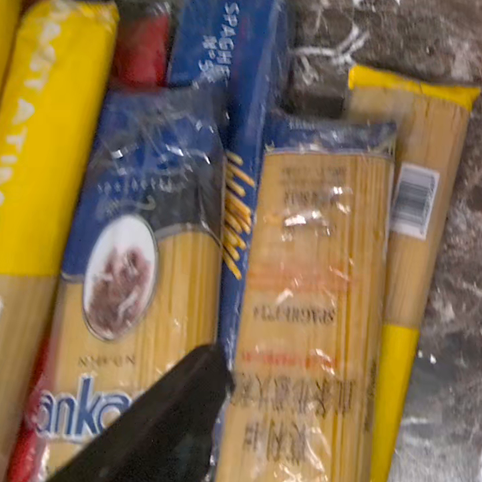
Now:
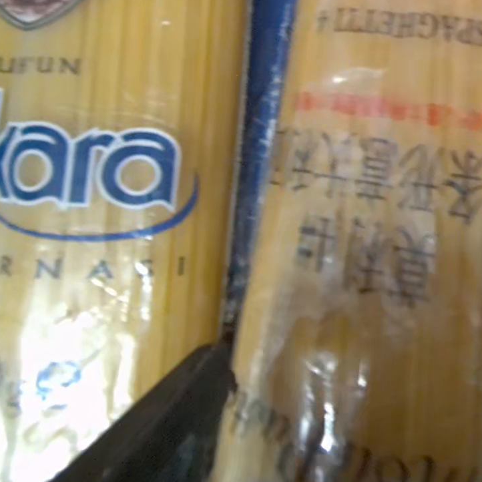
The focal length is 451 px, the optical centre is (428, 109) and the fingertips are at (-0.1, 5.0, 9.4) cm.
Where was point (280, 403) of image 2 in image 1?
out of view
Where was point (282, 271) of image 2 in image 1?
[236, 454]
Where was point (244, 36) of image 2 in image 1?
[215, 315]
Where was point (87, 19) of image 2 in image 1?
[138, 332]
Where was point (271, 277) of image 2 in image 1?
[230, 458]
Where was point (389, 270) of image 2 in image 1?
[288, 446]
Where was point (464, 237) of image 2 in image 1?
[323, 425]
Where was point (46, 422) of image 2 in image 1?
out of view
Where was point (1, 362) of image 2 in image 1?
out of view
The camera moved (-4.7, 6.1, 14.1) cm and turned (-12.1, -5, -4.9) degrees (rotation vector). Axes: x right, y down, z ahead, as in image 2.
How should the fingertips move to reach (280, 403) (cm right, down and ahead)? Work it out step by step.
In image 1: out of view, so can't triangulate
Estimated depth ~ 9.5 cm
Right of the camera ~ -3.1 cm
Down from the camera ~ 5.8 cm
Offset = (right, down, depth) - fingertips = (-3.1, 5.8, 9.5) - (-0.1, 5.0, 9.4) = (-3.0, 0.8, 0.1) cm
Is that point where the fingertips would close? maybe
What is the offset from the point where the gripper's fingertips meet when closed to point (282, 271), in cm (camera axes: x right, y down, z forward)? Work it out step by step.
In image 1: (236, 454)
Lens distortion: small, but non-square pixels can throw off triangulation
Estimated depth ~ 10.5 cm
Right of the camera ~ -3.4 cm
Down from the camera ~ 3.5 cm
Offset = (right, down, depth) - fingertips = (-3.4, 3.5, 10.5) - (-0.1, 5.0, 9.4) = (-3.3, -1.5, 1.1) cm
Is that point where the fingertips would close? no
